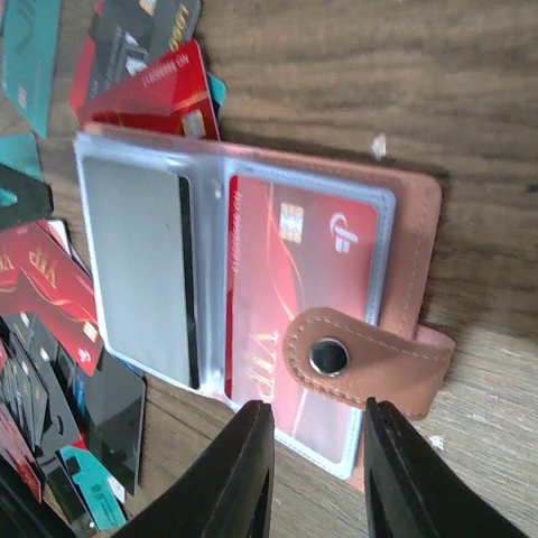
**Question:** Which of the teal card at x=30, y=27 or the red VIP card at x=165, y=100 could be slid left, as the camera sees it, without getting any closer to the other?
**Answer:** the teal card

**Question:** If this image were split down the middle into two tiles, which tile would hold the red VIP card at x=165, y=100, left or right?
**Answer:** left

